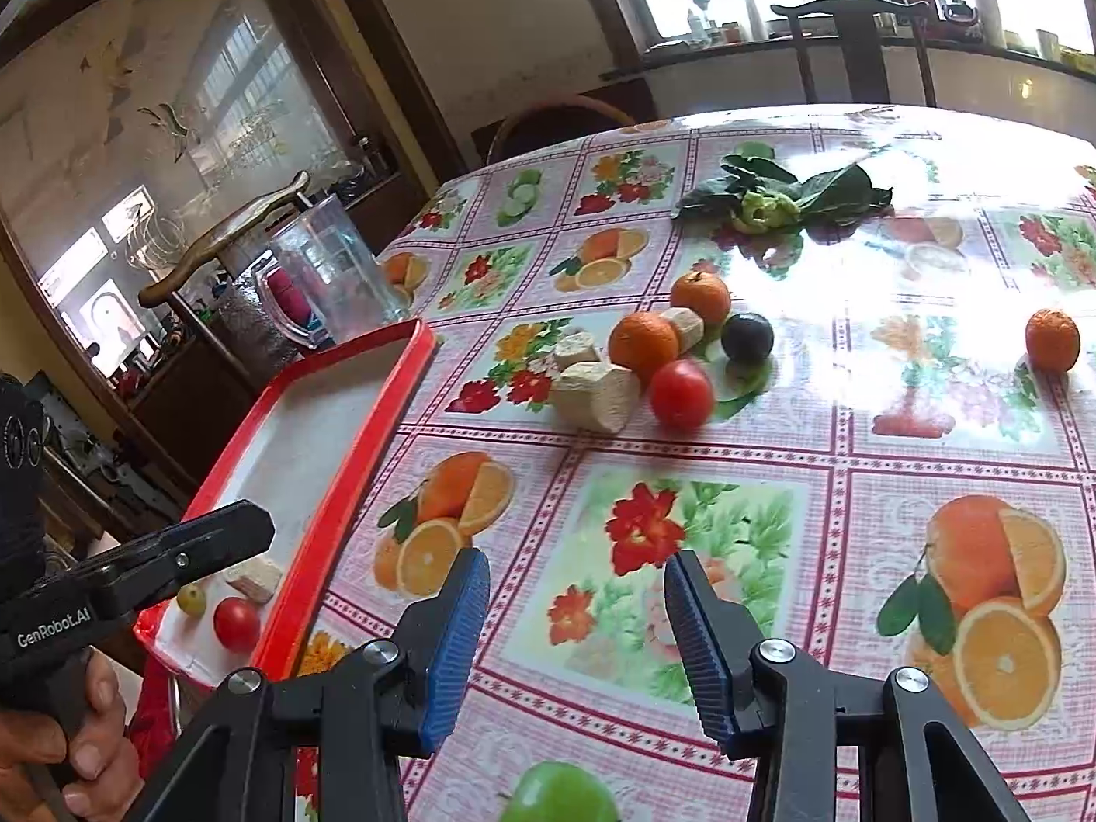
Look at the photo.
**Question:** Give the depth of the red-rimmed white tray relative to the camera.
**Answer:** 34.0 cm

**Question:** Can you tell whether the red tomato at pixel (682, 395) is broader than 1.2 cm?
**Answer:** yes

